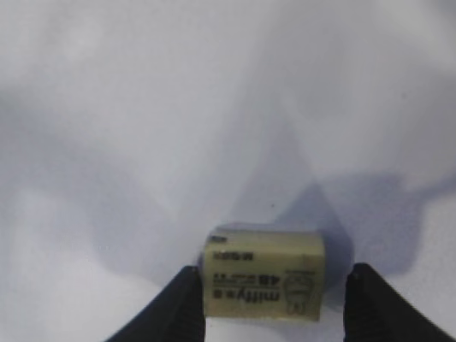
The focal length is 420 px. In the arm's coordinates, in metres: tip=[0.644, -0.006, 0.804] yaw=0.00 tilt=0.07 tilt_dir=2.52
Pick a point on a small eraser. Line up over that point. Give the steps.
Small eraser: at (263, 286)
Spot straight below the gripper: (271, 277)
Offset right in the image: about -0.002 m
Offset up in the image: about 0.004 m
Image right, in the arm's axes = (cos(yaw), sin(yaw)) = (cos(0.00), sin(0.00)) = (1.000, 0.000)
Image up, in the arm's axes = (-sin(yaw), cos(yaw)) = (0.000, 1.000)
Move = offset right * image right + offset up * image up = -0.002 * (1.000, 0.000) + 0.004 * (0.000, 1.000) = (-0.002, 0.004) m
Target = tip + move = (0.644, -0.006) + (-0.002, 0.004) = (0.642, -0.002) m
Distance to move = sqrt((-0.002)^2 + 0.004^2) = 0.004 m
Lined up before moving (within 0.02 m)? 0.004 < 0.02, so yes
